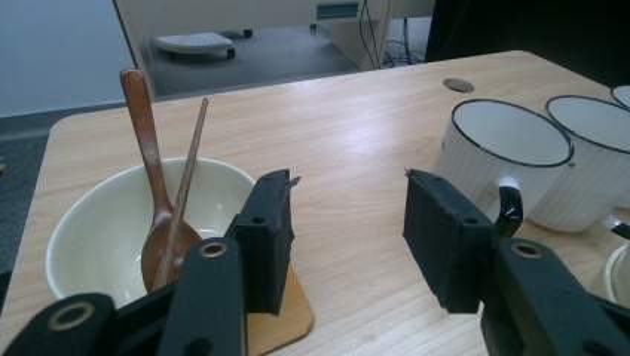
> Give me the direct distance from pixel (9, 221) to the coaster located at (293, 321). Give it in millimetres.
1206 mm
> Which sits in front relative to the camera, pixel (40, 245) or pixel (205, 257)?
pixel (205, 257)
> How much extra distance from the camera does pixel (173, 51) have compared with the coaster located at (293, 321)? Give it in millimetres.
1567 mm
